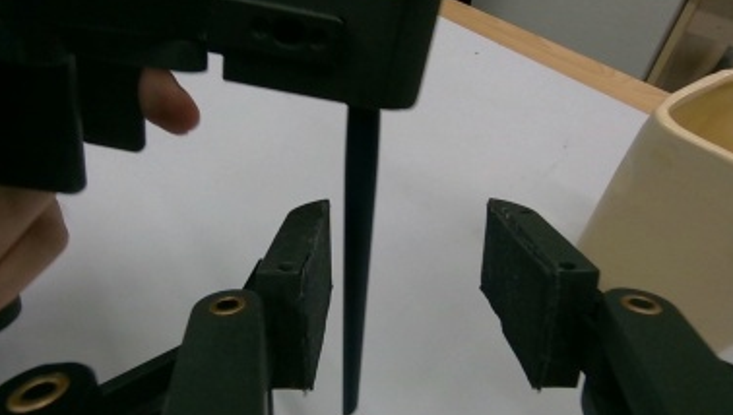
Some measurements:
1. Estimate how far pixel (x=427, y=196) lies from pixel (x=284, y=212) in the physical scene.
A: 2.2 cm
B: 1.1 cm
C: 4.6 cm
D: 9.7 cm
D: 9.7 cm
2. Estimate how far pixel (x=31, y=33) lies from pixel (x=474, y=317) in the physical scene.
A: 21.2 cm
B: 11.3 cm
A: 21.2 cm
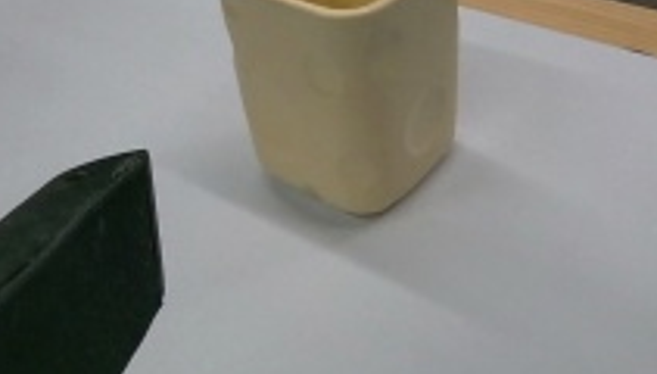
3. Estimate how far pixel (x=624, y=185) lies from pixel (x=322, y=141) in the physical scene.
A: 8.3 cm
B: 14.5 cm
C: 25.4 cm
B: 14.5 cm
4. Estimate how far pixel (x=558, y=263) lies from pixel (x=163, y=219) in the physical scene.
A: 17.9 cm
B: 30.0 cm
A: 17.9 cm
